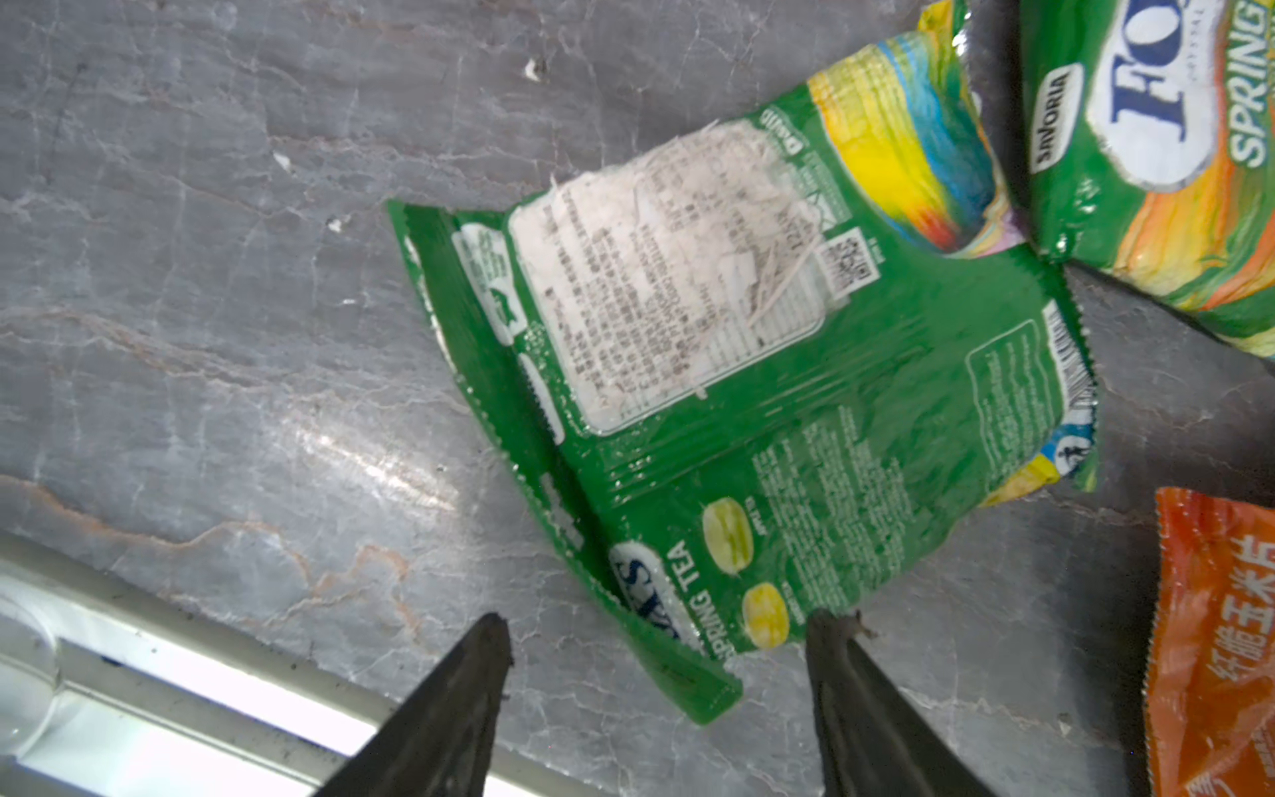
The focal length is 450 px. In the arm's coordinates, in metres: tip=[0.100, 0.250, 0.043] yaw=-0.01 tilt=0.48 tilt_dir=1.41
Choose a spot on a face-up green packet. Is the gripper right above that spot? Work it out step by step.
Face-up green packet: pixel (1166, 173)
Where the gripper would land: (645, 616)
Error right in the image ≈ 0.128 m
Error up in the image ≈ 0.099 m
Image right, in the arm's axes = (cos(yaw), sin(yaw)) = (cos(-0.01), sin(-0.01)) = (1.000, -0.010)
Image up, in the arm's axes = (-sin(yaw), cos(yaw)) = (0.010, 1.000)
Move = error right * image right + error up * image up = 0.128 * (1.000, -0.010) + 0.099 * (0.010, 1.000) = (0.129, 0.098) m
Goal = tip + move = (0.100, 0.250) + (0.129, 0.098) = (0.229, 0.348) m
Length of the move = sqrt(0.129^2 + 0.098^2) = 0.162 m
Lined up (within 0.02 m)? 0.162 >= 0.02, so no
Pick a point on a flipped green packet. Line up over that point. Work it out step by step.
Flipped green packet: pixel (759, 386)
Where the gripper would land: (645, 616)
Error right in the image ≈ 0.025 m
Error up in the image ≈ 0.050 m
Image right, in the arm's axes = (cos(yaw), sin(yaw)) = (cos(-0.01), sin(-0.01)) = (1.000, -0.010)
Image up, in the arm's axes = (-sin(yaw), cos(yaw)) = (0.010, 1.000)
Move = error right * image right + error up * image up = 0.025 * (1.000, -0.010) + 0.050 * (0.010, 1.000) = (0.026, 0.050) m
Goal = tip + move = (0.100, 0.250) + (0.026, 0.050) = (0.126, 0.300) m
Length of the move = sqrt(0.026^2 + 0.050^2) = 0.056 m
Lined up before the move (within 0.02 m)? 0.056 >= 0.02, so no
